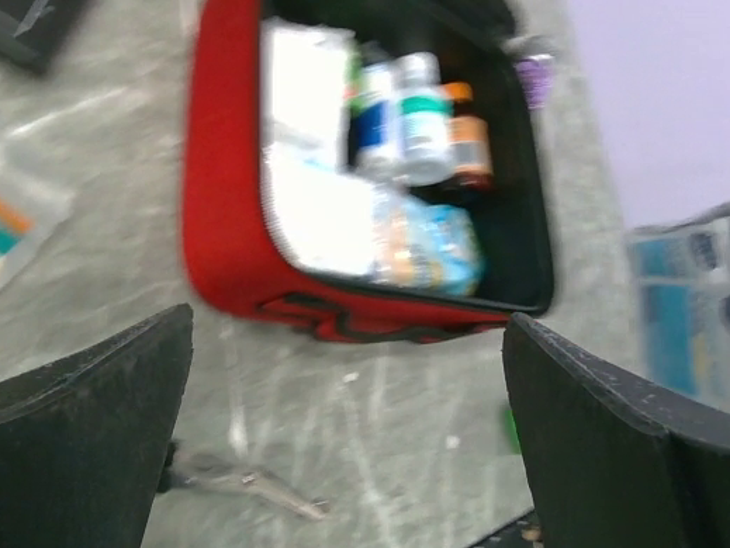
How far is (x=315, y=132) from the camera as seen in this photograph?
35.8 cm

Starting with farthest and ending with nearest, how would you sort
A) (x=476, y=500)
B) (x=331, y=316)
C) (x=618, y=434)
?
(x=476, y=500) > (x=331, y=316) > (x=618, y=434)

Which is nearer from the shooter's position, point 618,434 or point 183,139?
point 618,434

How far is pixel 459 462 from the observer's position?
16.27 inches

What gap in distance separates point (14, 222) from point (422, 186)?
0.944 ft

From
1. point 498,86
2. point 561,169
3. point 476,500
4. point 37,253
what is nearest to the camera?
point 37,253

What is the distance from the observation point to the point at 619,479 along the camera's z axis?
0.08 m

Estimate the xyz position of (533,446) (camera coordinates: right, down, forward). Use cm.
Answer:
(3.7, 3.8, 12.1)

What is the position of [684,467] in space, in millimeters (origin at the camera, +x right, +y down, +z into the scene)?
(38, 23, 65)

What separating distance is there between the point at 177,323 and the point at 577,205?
1.983 ft

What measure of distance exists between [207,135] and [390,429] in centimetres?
22.2

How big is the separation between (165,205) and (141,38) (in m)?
0.10

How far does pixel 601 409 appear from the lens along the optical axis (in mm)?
87

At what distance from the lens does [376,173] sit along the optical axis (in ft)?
1.27

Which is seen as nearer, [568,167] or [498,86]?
[498,86]

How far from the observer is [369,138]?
1.276ft

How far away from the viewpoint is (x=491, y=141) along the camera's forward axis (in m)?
0.45

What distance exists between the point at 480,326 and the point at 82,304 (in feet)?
0.77

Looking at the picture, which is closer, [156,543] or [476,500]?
[156,543]

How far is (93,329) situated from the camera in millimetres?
265

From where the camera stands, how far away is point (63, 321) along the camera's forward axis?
10.14 inches

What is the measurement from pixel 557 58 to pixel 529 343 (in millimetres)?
707

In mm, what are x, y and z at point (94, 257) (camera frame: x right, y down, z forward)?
(-134, -8, 273)
